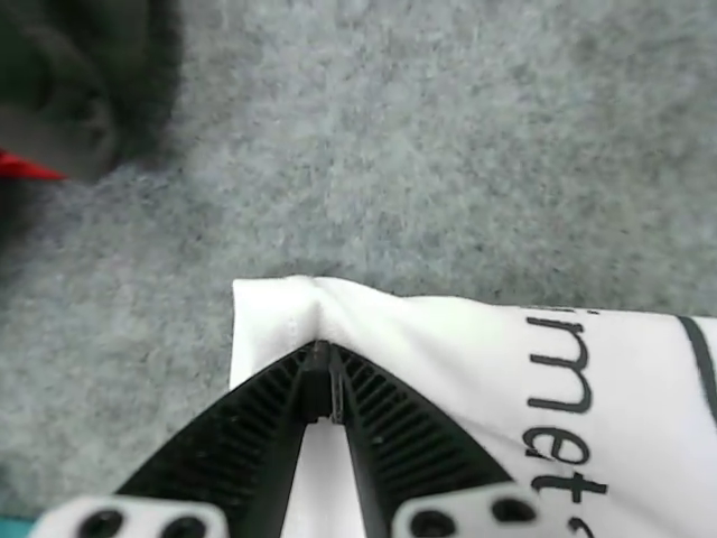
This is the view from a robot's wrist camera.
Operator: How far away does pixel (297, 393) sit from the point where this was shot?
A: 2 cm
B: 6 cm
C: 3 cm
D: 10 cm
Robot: D
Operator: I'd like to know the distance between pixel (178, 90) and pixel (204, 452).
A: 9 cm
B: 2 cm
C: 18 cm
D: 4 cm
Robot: A
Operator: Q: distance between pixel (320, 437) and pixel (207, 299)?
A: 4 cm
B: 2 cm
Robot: A
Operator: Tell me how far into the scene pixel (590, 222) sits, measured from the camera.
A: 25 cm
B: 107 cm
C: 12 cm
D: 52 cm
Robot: C
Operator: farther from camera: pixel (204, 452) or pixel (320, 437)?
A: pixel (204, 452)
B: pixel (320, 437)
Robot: B
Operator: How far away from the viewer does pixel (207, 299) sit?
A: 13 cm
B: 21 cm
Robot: A
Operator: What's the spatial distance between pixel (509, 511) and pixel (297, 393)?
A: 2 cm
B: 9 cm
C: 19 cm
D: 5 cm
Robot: D
